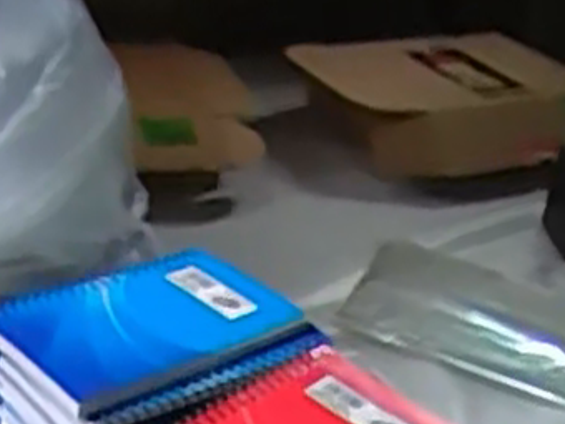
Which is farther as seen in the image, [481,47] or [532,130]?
[481,47]

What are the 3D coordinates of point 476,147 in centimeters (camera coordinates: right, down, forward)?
(19.6, -6.6, 123.5)

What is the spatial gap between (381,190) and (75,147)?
0.436m

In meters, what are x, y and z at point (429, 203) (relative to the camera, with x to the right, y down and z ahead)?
(0.143, -0.008, 1.185)

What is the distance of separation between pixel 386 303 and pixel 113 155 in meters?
0.281

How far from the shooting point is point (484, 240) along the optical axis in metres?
1.128

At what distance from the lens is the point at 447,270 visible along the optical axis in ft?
3.609

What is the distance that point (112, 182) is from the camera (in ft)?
2.954

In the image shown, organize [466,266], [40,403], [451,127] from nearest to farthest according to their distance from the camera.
[40,403] → [466,266] → [451,127]

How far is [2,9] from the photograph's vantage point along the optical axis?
2.797 ft

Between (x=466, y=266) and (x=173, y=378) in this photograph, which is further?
(x=466, y=266)

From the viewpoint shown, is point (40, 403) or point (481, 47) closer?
point (40, 403)

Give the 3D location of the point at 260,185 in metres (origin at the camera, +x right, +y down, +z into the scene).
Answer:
(-0.021, -0.025, 1.154)

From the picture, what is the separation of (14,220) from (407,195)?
19.58 inches

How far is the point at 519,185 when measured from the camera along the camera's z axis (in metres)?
1.254

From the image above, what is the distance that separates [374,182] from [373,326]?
0.737ft

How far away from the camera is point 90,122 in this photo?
0.839 metres

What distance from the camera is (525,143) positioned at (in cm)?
126.2

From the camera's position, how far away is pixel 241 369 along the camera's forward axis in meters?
0.530

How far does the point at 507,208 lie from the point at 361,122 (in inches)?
6.57

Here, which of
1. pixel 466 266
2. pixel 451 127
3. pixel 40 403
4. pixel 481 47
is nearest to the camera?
pixel 40 403

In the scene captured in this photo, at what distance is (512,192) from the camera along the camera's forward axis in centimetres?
123.3

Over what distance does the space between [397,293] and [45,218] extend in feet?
1.197
